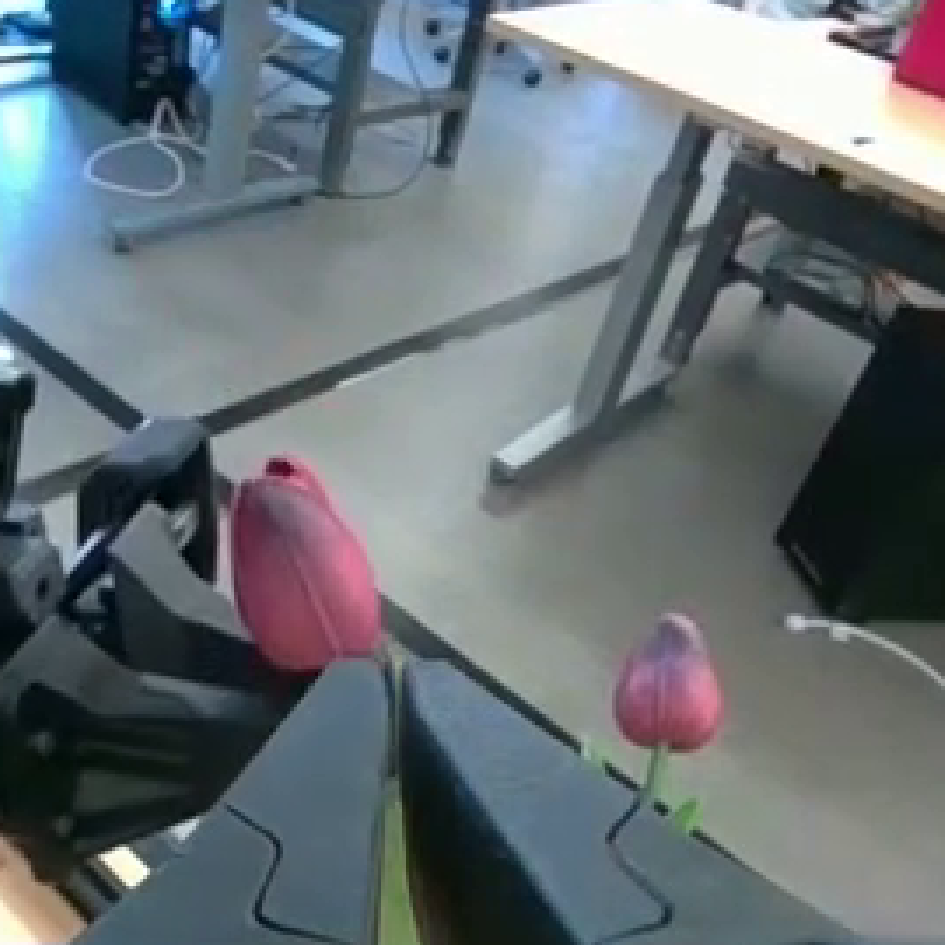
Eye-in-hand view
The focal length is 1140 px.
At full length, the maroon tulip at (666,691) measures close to 1.7 inches.
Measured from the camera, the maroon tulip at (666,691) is 14.2 inches away.
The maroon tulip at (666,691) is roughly 1.2 inches across.
